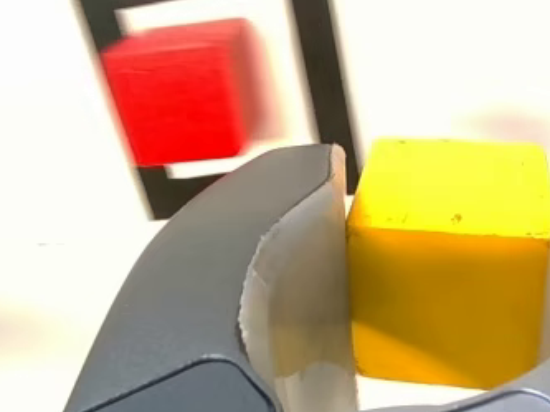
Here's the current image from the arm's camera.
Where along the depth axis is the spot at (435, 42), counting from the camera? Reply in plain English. I'd say 235 mm.
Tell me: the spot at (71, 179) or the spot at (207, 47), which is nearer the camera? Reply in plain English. That would be the spot at (207, 47).
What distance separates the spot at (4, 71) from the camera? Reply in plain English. About 270 mm from the camera.
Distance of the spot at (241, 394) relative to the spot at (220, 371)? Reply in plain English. approx 4 mm
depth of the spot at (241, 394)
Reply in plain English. It's about 70 mm away.
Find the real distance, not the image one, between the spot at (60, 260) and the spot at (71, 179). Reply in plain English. They're about 44 mm apart.
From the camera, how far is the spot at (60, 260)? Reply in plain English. 309 mm.
